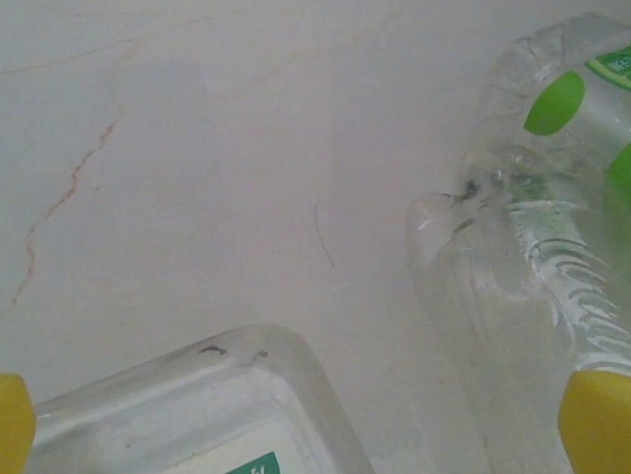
### What's the range from the camera to point (x=152, y=104) (millimetres)? Digits only.
245

### Quick one: depth of the green-label bottle at (x=624, y=190) (millimetres)? Digits only.
154

### Calculate the distance from point (x=348, y=115) to the green-label bottle at (x=624, y=190). Report lengths in millimetres. Digits only.
119

### What's the range from the camera to point (x=91, y=228) (millimetres)? Digits only.
203

### Roughly how far is point (x=152, y=104) from point (x=134, y=104) in the actual scene (millimetres)? Digits only.
9

### Could you estimate how far point (x=366, y=45) is from the camera (millimetres)? Digits only.
270

